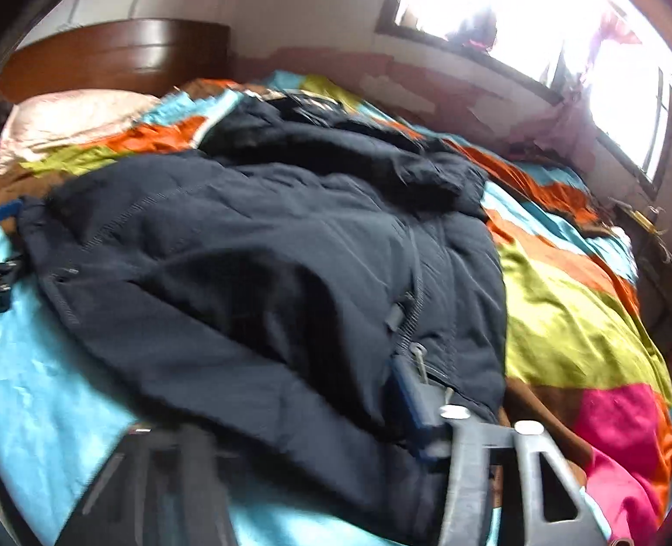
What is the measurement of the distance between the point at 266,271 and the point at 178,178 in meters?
0.151

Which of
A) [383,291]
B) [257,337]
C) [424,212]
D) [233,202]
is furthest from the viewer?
[424,212]

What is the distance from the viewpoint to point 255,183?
23.3 cm

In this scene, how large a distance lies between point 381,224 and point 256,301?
112 millimetres

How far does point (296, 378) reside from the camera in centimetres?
9.9

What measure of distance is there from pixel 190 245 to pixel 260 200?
0.078 m

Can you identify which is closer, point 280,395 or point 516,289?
point 280,395

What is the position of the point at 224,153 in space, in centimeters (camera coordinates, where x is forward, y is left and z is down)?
(36.9, 17.5, -19.3)

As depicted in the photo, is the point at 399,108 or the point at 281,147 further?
the point at 399,108

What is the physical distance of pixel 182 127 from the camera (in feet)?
1.647

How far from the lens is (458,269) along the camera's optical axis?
0.668 ft

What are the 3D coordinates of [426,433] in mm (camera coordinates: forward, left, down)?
(64, -27, 46)

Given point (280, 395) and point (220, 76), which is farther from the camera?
point (220, 76)

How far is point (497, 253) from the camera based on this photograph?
25.1cm

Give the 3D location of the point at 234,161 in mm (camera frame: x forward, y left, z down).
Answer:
(357, 151, -170)

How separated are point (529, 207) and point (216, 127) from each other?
76.7 cm

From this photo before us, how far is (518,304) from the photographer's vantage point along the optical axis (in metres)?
0.211

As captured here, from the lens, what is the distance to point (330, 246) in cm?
13.3

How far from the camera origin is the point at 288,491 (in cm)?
6.9

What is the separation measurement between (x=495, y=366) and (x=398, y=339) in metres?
0.079

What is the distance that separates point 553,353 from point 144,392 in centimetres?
28.3

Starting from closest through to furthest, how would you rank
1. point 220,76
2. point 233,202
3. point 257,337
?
point 257,337 → point 233,202 → point 220,76

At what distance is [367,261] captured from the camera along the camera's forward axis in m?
0.148
